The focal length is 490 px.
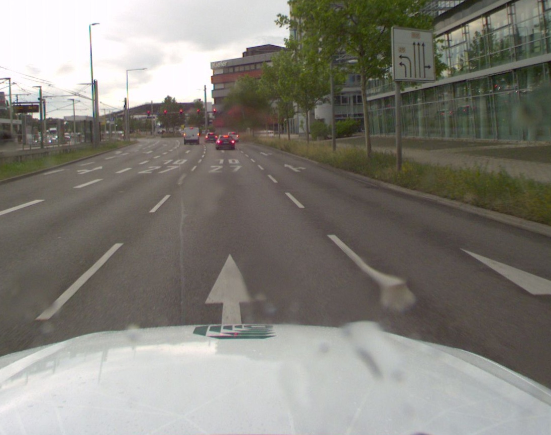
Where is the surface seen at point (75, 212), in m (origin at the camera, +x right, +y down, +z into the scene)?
(-4.32, -0.09, 10.12)

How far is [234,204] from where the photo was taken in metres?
11.3

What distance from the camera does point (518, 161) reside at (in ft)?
56.2

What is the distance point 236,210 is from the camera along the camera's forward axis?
10398mm

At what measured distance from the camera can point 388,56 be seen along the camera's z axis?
628 inches

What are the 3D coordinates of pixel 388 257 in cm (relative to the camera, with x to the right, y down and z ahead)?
(136, 45, 642)

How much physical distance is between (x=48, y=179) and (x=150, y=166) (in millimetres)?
6916

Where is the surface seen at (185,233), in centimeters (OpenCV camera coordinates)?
(-152, 23, 800)

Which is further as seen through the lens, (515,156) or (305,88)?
(305,88)

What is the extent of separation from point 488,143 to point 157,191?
68.2 feet

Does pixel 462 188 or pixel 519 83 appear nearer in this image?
pixel 462 188

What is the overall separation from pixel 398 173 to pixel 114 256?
455 inches

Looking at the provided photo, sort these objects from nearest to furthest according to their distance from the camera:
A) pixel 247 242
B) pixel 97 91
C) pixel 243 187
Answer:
1. pixel 247 242
2. pixel 243 187
3. pixel 97 91

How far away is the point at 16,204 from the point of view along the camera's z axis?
37.5 ft

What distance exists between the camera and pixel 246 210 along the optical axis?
33.6ft

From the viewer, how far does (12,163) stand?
937 inches

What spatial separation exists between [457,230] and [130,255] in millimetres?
5095

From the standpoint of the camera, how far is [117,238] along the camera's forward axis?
24.5 feet

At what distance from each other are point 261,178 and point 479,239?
11090mm

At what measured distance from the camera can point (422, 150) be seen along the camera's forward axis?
26.0 metres

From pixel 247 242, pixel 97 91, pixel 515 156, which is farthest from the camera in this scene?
pixel 97 91

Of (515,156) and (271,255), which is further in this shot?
(515,156)

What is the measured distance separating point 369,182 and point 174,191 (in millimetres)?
6595
